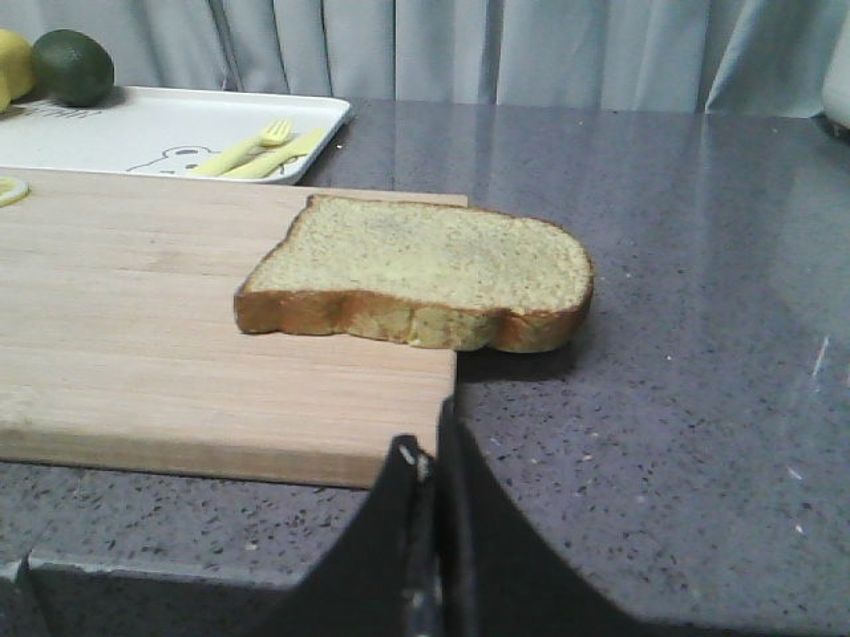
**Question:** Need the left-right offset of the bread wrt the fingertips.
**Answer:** 0.6 cm to the left

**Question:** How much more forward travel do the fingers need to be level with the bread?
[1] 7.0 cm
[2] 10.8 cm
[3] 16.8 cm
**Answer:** [3] 16.8 cm

